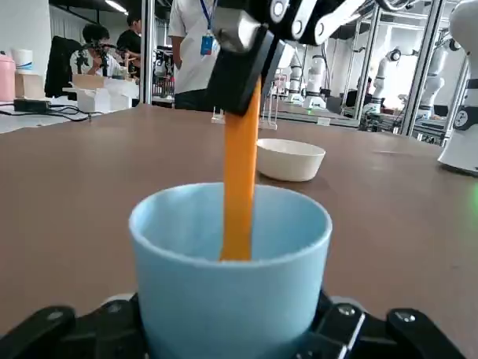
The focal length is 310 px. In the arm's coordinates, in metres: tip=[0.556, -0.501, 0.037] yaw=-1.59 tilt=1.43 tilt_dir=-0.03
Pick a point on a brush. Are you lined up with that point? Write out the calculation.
Brush: at (240, 182)
Going straight down, the gripper lands at: (236, 273)
Gap right in the picture ≈ -0.002 m
Gap up in the picture ≈ -0.019 m (as if seen from straight overhead; perspective puts the point's pixel above the landing spot)
Picture right, in the arm's axes = (cos(yaw), sin(yaw)) = (cos(-1.59), sin(-1.59)) = (-0.019, -1.000)
Picture up, in the arm's axes = (-sin(yaw), cos(yaw)) = (1.000, -0.019)
Move = gap right * picture right + gap up * picture up = -0.002 * (-0.019, -1.000) + (-0.019) * (1.000, -0.019) = (-0.019, 0.002) m
Target = tip + move = (0.556, -0.501) + (-0.019, 0.002) = (0.537, -0.499) m
Distance to move = sqrt((-0.019)^2 + 0.002^2) = 0.019 m
Lined up (within 0.02 m)? 0.019 < 0.02, so yes
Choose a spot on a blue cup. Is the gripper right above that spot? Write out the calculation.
Blue cup: at (229, 272)
Going straight down, the gripper lands at: (236, 273)
Gap right in the picture ≈ -0.001 m
Gap up in the picture ≈ -0.072 m
Picture right, in the arm's axes = (cos(yaw), sin(yaw)) = (cos(-1.59), sin(-1.59)) = (-0.019, -1.000)
Picture up, in the arm's axes = (-sin(yaw), cos(yaw)) = (1.000, -0.019)
Move = gap right * picture right + gap up * picture up = -0.001 * (-0.019, -1.000) + (-0.072) * (1.000, -0.019) = (-0.072, 0.002) m
Target = tip + move = (0.556, -0.501) + (-0.072, 0.002) = (0.484, -0.499) m
Distance to move = sqrt((-0.072)^2 + 0.002^2) = 0.072 m
Lined up (within 0.02 m)? 0.072 >= 0.02, so no
